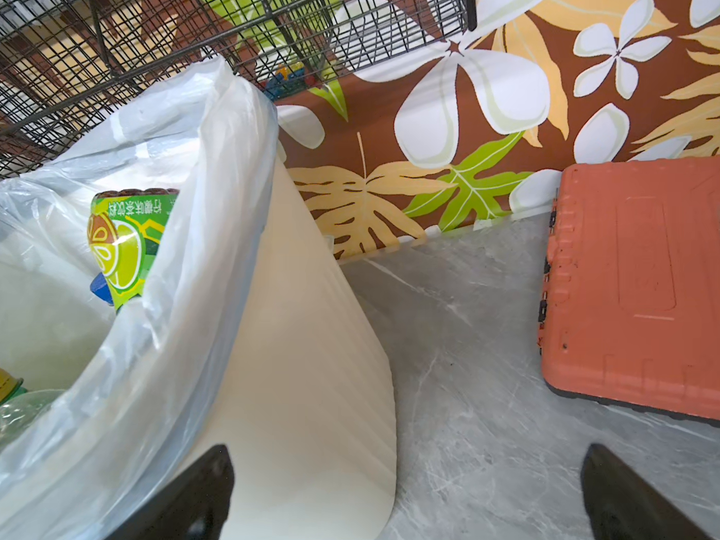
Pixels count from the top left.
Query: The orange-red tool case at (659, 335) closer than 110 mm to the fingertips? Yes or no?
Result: no
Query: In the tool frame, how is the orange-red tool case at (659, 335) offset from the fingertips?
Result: right: 208 mm, down: 85 mm, forward: 168 mm
